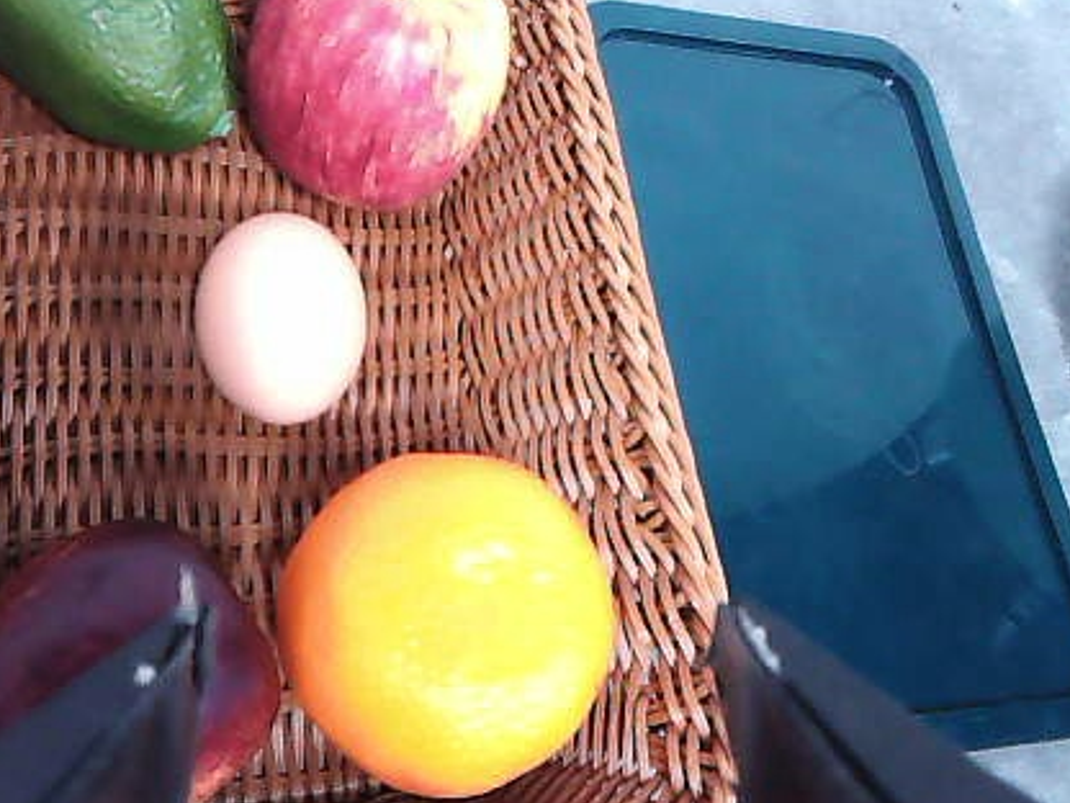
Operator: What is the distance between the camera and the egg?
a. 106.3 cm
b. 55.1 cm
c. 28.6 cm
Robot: c.
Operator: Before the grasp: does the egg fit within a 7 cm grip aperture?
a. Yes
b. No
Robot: a.
